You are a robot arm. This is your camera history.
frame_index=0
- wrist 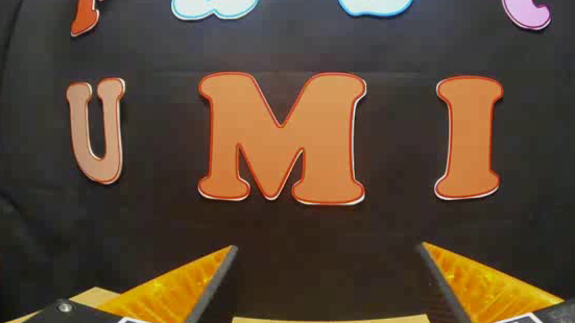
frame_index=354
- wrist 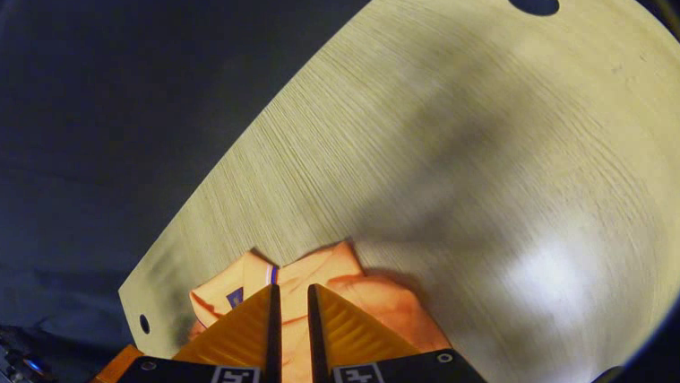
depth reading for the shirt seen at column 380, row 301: 22 centimetres.
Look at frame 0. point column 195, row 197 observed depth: 71 centimetres.
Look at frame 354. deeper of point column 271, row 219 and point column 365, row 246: Point column 271, row 219.
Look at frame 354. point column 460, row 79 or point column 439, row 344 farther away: Point column 460, row 79.
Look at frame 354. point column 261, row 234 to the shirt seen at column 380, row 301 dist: 16 centimetres.
